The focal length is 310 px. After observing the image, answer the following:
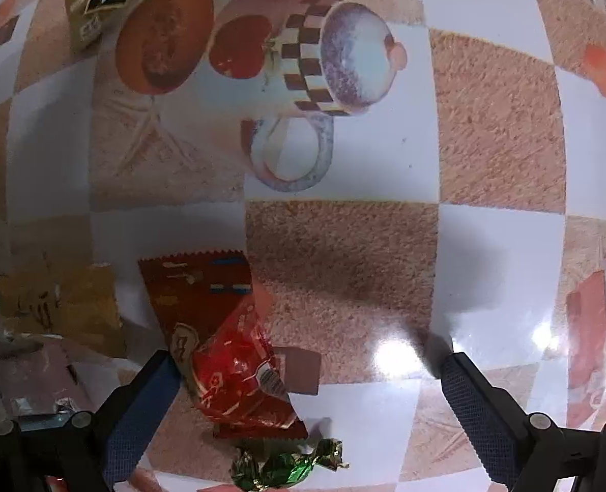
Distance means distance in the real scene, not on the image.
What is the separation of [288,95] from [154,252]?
73 mm

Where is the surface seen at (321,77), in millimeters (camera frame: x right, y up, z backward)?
(6, 56, -94)

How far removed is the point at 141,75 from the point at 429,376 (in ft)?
0.543

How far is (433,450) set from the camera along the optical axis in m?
0.124

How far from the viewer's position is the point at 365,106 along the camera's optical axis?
3.77 inches

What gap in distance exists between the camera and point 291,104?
9.6 centimetres

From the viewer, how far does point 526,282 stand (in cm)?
10.6

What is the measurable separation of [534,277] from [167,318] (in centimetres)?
14.9

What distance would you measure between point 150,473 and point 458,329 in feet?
0.609

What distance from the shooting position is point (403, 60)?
0.302ft

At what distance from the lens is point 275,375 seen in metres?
0.113

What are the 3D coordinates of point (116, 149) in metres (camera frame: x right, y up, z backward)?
(-0.071, 0.037, -0.100)

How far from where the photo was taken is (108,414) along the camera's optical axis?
0.205 ft

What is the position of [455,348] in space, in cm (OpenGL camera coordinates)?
(6.2, -4.1, -11.2)

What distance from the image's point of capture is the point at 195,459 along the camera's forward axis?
128 mm

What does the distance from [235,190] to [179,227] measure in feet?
0.080

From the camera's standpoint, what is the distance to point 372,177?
0.100 m

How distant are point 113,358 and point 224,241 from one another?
0.258 ft
